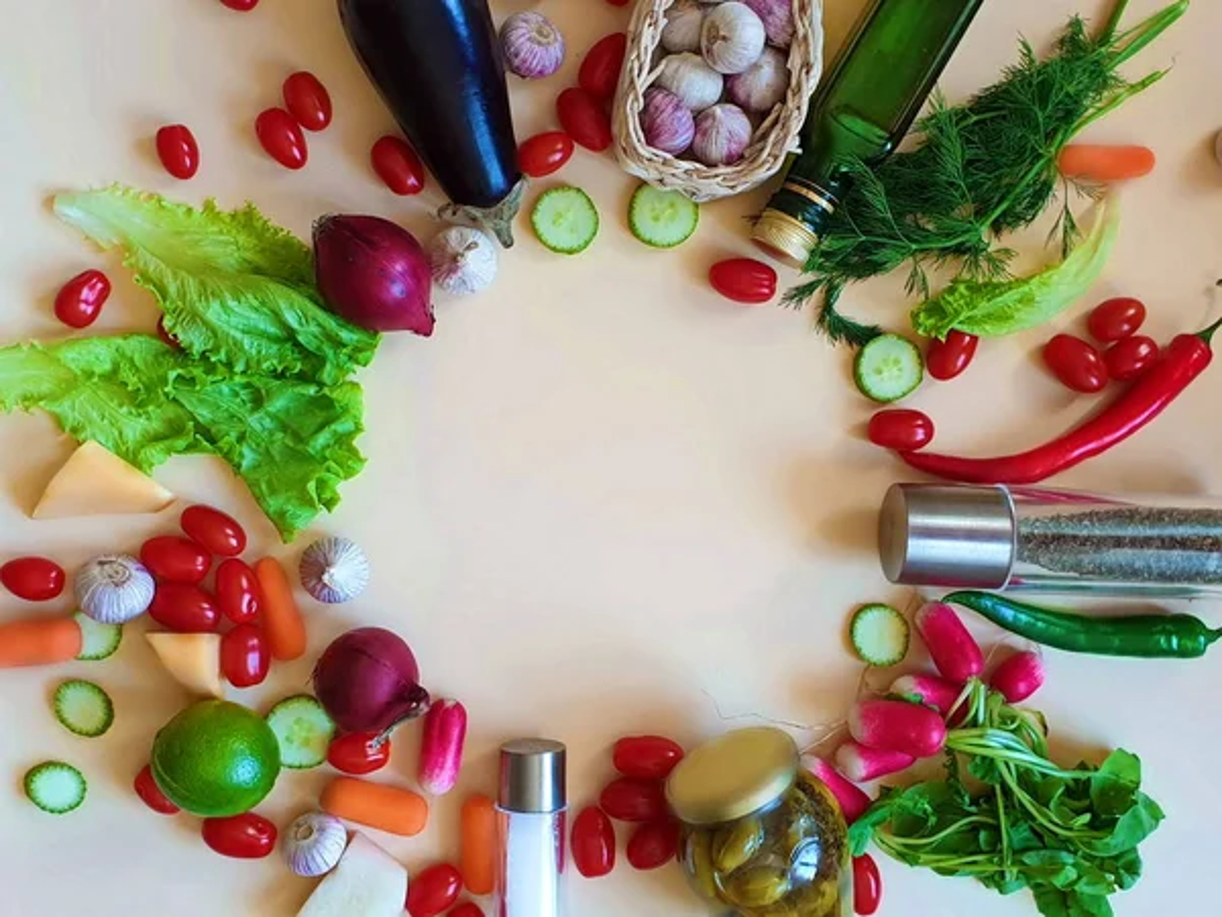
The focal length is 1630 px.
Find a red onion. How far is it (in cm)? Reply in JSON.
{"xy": [373, 274], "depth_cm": 68.3}
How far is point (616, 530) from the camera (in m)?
0.742
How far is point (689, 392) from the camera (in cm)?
74.3
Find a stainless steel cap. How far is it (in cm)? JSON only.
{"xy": [948, 536], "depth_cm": 71.1}
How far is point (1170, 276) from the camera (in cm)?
74.9
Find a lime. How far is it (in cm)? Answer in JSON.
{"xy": [216, 759], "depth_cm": 68.6}
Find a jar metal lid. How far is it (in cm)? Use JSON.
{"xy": [734, 775], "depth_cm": 69.8}
